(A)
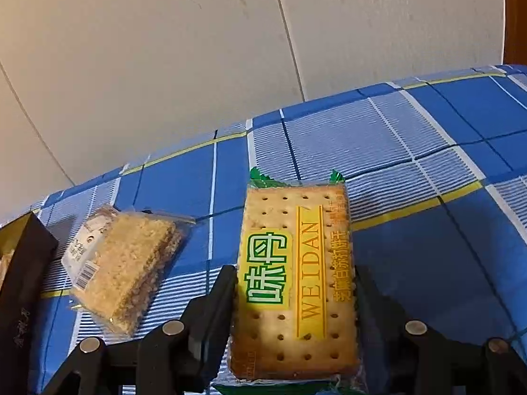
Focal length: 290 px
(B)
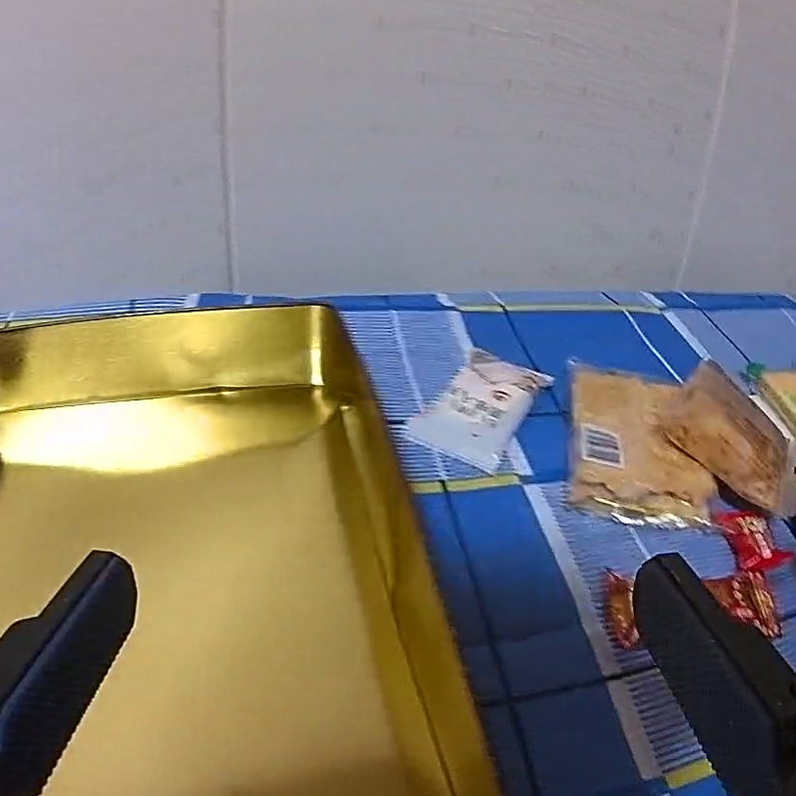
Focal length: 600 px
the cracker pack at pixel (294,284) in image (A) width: 0.05 m.
